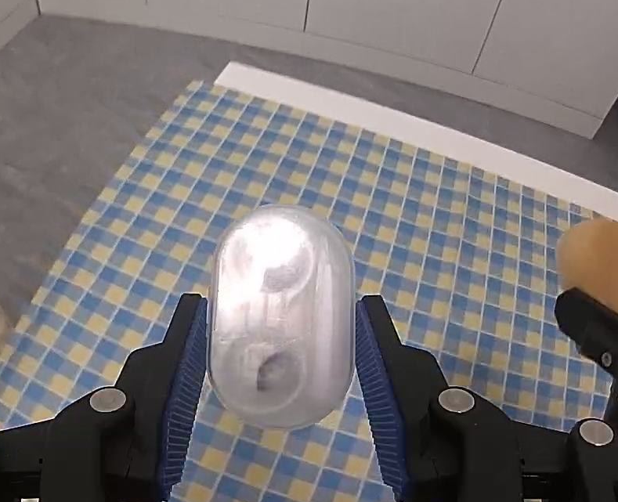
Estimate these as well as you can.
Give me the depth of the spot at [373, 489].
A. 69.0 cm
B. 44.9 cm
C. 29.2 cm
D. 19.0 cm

C.

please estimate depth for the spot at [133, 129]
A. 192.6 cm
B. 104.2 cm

B.

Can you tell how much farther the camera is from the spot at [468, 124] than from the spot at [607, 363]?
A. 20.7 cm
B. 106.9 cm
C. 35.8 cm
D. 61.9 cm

B.

